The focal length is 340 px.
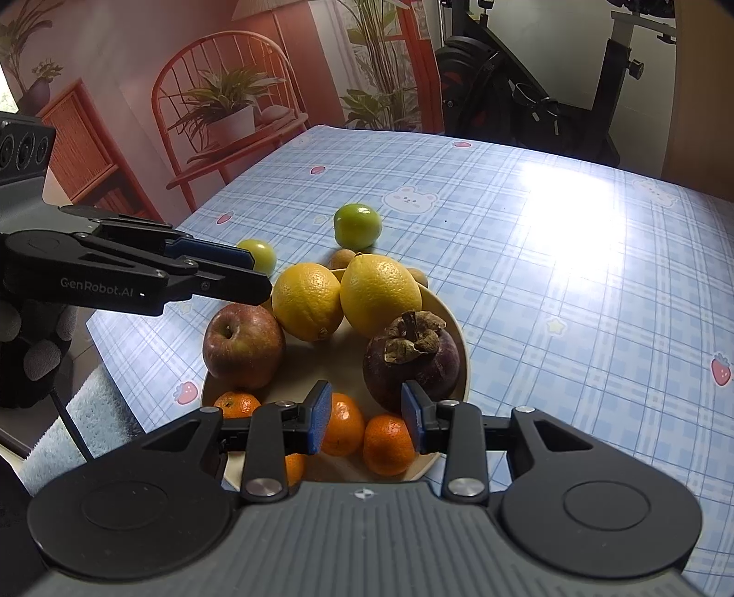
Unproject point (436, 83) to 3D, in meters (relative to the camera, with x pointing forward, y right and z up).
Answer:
(1.067, 0.256, 0.786)

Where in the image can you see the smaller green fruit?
(261, 255)

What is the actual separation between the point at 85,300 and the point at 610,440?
298mm

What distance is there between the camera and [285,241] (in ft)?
1.321

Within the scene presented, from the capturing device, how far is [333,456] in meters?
0.200

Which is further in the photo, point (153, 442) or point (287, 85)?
point (287, 85)

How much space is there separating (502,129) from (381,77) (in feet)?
1.545

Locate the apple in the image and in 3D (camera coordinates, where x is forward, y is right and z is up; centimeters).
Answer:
(244, 347), at (22.9, -8.5, -3.4)

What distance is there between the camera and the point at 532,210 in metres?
0.339

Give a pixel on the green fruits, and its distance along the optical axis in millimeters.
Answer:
(357,225), 329 millimeters

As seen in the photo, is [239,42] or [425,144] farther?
[239,42]

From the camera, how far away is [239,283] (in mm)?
174

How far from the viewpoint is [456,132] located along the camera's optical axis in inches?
49.62

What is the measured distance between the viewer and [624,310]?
229 mm

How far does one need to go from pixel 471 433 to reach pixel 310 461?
163 millimetres

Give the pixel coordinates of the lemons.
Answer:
[381,294]

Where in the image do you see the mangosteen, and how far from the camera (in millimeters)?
(411, 361), 188 millimeters

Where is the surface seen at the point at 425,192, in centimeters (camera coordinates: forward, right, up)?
(40.5, 7.2, 13.0)

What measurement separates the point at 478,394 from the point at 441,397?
0.045 m

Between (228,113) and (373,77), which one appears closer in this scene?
(228,113)

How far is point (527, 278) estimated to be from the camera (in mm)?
279

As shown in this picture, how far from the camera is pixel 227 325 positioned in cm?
23.9
